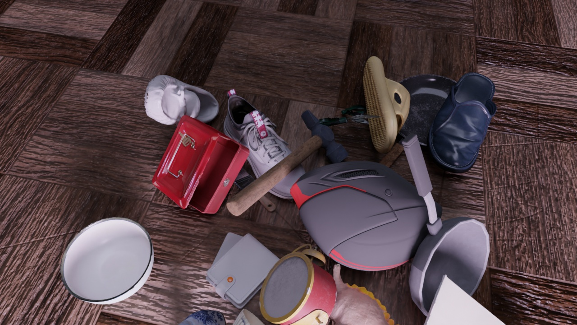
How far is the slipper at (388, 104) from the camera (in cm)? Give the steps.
Edge pixels: (373, 55), (386, 152)
Actual size parallel to the image plane ≈ 21.0 cm
Apparent size = √((386 − 373)² + (152 − 55)²) = 98 px
Focal length ≈ 410 px
Depth = focal length × actual size / apparent size = 410 × 21.0 / 98 = 87.9 cm
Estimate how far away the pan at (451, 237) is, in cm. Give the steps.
Edge pixels: (416, 137), (424, 316)
Actual size parallel to the image plane ≈ 27.9 cm
Apparent size = √((424 − 416)² + (316 − 137)²) = 179 px
Depth = focal length × actual size / apparent size = 410 × 27.9 / 179 = 63.9 cm
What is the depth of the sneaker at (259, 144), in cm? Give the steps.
Edge pixels: (227, 91), (293, 184)
Actual size parallel to the image plane ≈ 23.4 cm
Apparent size = √((293 − 227)² + (184 − 91)²) = 114 px
Depth = focal length × actual size / apparent size = 410 × 23.4 / 114 = 84.2 cm
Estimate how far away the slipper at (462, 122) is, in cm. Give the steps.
Edge pixels: (482, 74), (443, 167)
Actual size parallel to the image plane ≈ 21.0 cm
Apparent size = √((482 − 443)² + (167 − 74)²) = 101 px
Depth = focal length × actual size / apparent size = 410 × 21.0 / 101 = 85.2 cm
